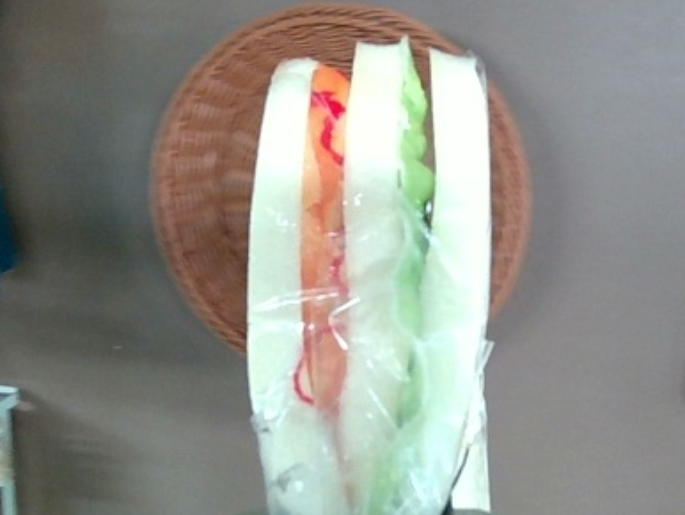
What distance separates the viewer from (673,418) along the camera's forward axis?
1.809 ft

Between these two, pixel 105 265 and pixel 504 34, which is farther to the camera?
pixel 105 265

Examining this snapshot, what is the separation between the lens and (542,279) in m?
0.553

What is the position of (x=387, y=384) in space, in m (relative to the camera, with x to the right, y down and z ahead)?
(0.008, 0.021, 0.112)

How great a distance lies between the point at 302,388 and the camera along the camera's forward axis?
0.114 meters

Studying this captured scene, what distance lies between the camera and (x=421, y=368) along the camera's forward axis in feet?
0.372

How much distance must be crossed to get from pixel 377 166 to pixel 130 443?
619 millimetres

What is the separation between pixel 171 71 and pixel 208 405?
29.5cm

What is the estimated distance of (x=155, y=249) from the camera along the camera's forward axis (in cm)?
62.6

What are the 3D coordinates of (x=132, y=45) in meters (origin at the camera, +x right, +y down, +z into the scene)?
(-0.170, -0.174, 0.590)

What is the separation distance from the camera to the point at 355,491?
0.108m

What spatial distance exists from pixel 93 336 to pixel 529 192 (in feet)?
1.350

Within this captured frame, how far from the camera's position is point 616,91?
0.508 m

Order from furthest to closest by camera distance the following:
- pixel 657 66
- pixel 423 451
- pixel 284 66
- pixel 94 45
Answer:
pixel 94 45, pixel 657 66, pixel 284 66, pixel 423 451

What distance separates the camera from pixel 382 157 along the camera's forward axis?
0.124 m

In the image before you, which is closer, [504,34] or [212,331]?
[504,34]

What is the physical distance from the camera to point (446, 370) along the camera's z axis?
4.45 inches

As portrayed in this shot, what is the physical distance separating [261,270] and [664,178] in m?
0.477

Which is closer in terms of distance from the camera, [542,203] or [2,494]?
[542,203]

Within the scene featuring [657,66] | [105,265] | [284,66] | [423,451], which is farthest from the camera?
[105,265]

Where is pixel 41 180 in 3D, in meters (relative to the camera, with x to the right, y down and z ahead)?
(-0.258, -0.067, 0.635)

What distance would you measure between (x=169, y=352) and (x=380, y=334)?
22.05 inches

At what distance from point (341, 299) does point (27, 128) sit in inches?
23.12
